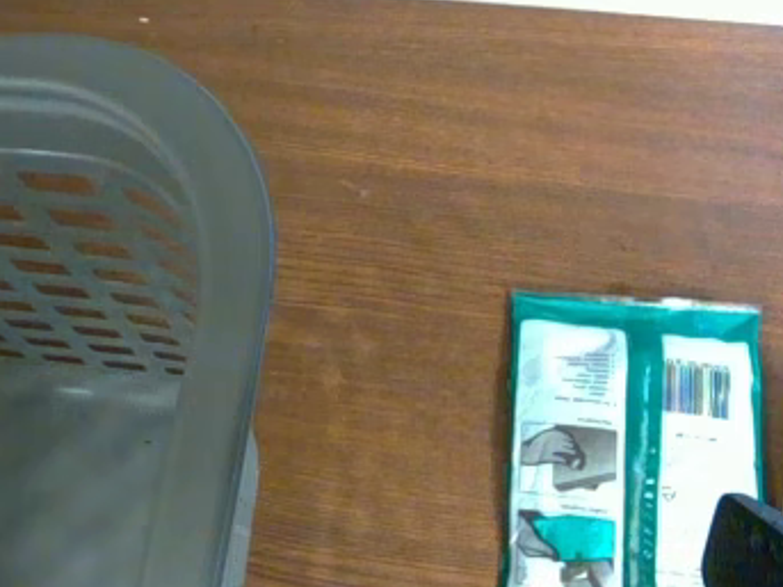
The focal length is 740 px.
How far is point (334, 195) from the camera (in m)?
0.502
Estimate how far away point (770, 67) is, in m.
0.519
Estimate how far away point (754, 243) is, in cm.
47.1
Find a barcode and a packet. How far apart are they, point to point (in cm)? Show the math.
Barcode: at (695, 382), depth: about 41.7 cm
Packet: at (633, 371), depth: about 42.4 cm
Difference across the image: about 3.3 cm
Depth difference = 42.4 - 41.7 = 0.7 cm
Straight-line distance = sqrt(difference across the image^2 + depth difference^2) = sqrt(3.3^2 + 0.7^2) = 3.4 cm
